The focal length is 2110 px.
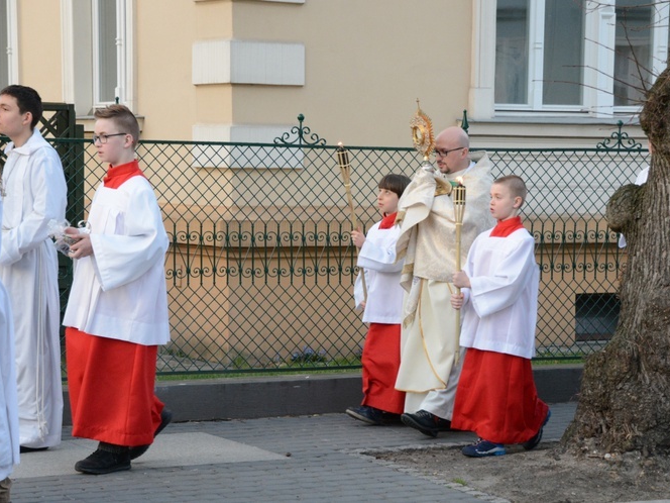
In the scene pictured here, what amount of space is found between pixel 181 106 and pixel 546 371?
429cm

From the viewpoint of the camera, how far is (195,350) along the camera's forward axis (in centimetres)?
1706

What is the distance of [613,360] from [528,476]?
2.76 ft

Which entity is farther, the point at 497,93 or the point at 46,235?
the point at 497,93

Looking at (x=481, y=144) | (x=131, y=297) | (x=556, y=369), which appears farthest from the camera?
(x=481, y=144)

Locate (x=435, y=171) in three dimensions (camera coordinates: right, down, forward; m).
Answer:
(0.63, -0.51, 13.30)

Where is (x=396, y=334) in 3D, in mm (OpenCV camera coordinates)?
(404, 551, 13952)

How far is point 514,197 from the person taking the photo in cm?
1226

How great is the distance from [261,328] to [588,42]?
4.91 metres

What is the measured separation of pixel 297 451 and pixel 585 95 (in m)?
8.42

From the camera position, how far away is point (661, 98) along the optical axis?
36.9 ft

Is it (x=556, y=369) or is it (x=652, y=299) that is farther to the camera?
(x=556, y=369)

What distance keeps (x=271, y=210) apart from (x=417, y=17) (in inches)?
94.4

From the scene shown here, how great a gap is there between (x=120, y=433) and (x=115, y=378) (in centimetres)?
30

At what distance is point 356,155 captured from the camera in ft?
55.7

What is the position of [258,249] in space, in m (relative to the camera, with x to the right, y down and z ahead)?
(-0.62, -0.01, 17.26)

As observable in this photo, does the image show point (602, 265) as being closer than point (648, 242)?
No

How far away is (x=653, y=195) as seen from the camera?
11.7 metres

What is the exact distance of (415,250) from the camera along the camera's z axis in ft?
44.0

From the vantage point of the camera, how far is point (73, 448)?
12349mm

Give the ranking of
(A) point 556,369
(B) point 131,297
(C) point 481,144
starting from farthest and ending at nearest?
(C) point 481,144, (A) point 556,369, (B) point 131,297

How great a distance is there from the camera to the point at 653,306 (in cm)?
1142

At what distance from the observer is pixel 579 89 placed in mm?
20084
